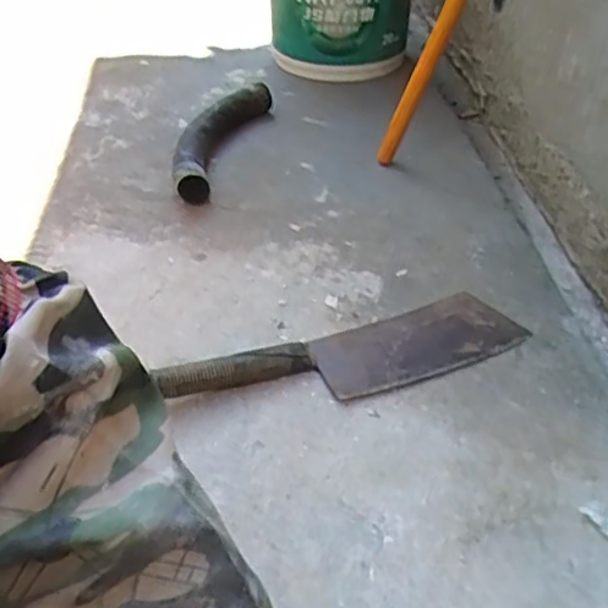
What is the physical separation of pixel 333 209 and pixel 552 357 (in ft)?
1.217

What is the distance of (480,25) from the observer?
112.6 centimetres

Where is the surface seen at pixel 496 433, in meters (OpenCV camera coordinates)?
(0.185, 0.125, 0.681)

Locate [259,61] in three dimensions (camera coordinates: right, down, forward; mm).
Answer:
(-84, -465, 1339)

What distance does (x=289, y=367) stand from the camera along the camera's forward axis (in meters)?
0.729

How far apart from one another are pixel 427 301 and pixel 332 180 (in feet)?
1.012

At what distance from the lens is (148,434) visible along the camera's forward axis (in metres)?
0.288

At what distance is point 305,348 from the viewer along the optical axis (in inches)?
29.39

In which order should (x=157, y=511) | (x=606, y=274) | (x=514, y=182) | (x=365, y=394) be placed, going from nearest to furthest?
(x=157, y=511)
(x=365, y=394)
(x=606, y=274)
(x=514, y=182)

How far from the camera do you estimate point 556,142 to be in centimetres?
93.0

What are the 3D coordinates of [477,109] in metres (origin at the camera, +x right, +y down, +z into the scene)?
(0.300, -0.336, 1.211)

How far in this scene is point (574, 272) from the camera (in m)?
0.882

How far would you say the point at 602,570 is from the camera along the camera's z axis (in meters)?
0.570

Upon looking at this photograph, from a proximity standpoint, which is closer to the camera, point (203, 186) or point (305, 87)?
point (203, 186)

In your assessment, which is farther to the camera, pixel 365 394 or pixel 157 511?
pixel 365 394

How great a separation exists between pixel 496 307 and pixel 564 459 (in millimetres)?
216

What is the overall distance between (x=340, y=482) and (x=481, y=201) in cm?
53.9

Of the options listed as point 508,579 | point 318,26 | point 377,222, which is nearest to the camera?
point 508,579

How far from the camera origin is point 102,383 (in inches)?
10.45

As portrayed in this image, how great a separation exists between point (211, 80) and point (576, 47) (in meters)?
0.695

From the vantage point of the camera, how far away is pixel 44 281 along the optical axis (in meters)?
0.282

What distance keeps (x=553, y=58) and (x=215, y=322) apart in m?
0.546

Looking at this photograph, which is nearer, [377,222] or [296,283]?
[296,283]
